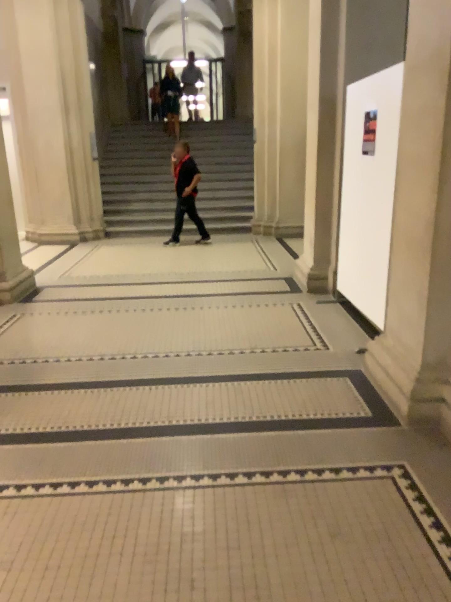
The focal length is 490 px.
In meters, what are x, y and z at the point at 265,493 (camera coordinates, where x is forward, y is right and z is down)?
(2.13, 0.18, 0.86)

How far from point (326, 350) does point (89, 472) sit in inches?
77.0

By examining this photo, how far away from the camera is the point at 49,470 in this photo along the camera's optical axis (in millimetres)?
2307

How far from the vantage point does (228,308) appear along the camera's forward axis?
4617 mm

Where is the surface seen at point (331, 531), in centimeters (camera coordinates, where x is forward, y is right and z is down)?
(191, 41, 92)

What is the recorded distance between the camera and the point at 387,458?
7.72 ft

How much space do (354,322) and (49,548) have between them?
3002 millimetres

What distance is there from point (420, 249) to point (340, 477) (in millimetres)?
1248

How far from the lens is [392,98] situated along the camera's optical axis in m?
3.22

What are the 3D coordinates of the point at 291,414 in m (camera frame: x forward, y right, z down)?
(2.79, 0.38, 0.68)

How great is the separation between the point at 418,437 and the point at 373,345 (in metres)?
0.79

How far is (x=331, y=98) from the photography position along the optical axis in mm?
4625

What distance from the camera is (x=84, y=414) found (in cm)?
283

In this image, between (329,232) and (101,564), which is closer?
(101,564)

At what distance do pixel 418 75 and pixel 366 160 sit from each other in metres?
1.34

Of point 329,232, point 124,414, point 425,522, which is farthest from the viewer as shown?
point 329,232

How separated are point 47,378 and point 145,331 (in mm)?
984

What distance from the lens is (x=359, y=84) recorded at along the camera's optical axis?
3904 mm

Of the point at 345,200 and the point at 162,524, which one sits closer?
the point at 162,524

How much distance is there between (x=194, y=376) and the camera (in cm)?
329

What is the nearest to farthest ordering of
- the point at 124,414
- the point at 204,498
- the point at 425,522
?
the point at 425,522 < the point at 204,498 < the point at 124,414

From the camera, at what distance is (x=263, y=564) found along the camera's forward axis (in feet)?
5.80

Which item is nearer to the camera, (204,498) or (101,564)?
(101,564)
